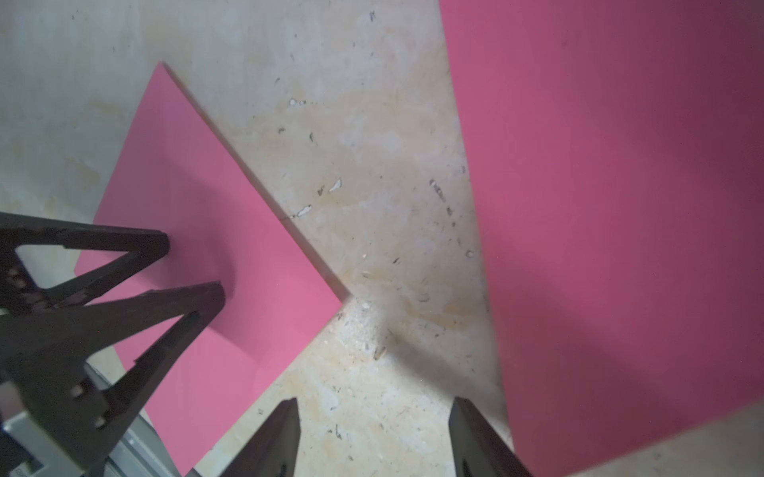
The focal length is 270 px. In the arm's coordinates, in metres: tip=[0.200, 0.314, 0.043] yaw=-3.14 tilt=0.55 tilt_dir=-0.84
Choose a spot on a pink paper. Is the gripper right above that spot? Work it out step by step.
Pink paper: at (179, 189)
Where the gripper would land: (403, 365)
Error right in the picture: about -0.146 m
Error up in the picture: about 0.081 m
Picture right, in the arm's axes = (cos(yaw), sin(yaw)) = (cos(-3.14), sin(-3.14)) = (-1.000, -0.002)
Picture up, in the arm's axes = (-sin(yaw), cos(yaw)) = (0.002, -1.000)
Move = error right * picture right + error up * picture up = -0.146 * (-1.000, -0.002) + 0.081 * (0.002, -1.000) = (0.146, -0.081) m
Goal = tip + move = (0.200, 0.314) + (0.146, -0.081) = (0.346, 0.233) m
Length of the move = sqrt(0.146^2 + (-0.081)^2) = 0.167 m
Lined up (within 0.02 m)? 0.167 >= 0.02, so no
